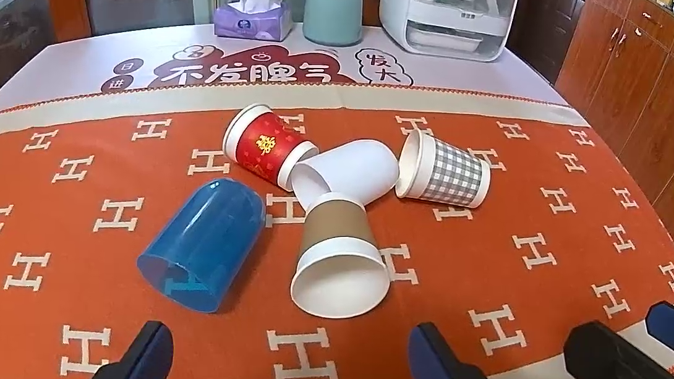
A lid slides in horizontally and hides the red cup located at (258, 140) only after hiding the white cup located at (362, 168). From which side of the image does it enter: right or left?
right
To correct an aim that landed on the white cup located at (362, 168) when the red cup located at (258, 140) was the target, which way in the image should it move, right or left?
left
